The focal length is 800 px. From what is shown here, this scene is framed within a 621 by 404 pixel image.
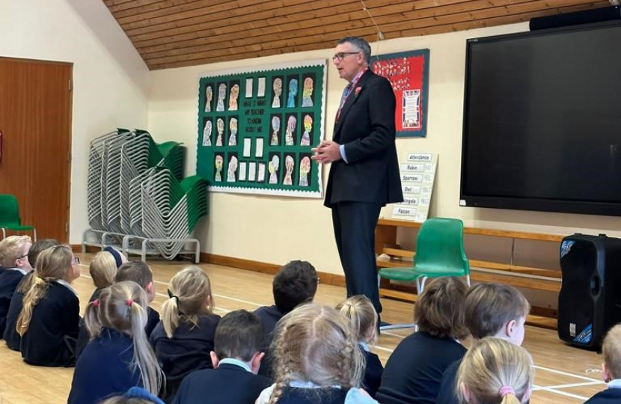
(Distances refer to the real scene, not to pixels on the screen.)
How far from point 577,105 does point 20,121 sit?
6.39 m

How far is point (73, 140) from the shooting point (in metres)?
9.66

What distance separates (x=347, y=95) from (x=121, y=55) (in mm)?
6024

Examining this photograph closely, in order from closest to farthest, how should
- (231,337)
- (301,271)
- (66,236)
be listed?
(231,337), (301,271), (66,236)

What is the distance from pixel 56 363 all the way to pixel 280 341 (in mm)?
2610

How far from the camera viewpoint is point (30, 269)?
466cm

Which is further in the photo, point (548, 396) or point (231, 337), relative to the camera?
point (548, 396)

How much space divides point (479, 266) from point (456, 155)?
0.99 m

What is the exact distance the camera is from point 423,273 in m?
5.16

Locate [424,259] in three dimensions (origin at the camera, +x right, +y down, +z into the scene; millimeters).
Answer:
(790, 396, 5539)

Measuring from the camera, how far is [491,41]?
6109 mm

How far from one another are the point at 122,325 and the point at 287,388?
1135 mm

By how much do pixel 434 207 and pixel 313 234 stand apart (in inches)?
62.8

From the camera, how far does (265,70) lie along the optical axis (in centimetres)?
846

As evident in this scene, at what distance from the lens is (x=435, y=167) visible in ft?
21.8

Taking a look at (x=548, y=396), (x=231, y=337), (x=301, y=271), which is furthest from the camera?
(x=548, y=396)

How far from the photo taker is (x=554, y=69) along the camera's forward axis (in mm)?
5730

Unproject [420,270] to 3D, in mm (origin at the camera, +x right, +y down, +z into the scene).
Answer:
(726, 450, 5262)

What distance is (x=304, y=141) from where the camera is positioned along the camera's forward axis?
7.99 metres

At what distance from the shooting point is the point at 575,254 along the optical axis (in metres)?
5.14

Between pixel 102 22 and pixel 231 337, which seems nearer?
pixel 231 337

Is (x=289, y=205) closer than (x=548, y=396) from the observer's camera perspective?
No

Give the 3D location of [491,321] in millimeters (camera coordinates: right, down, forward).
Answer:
(560, 370, 2480)
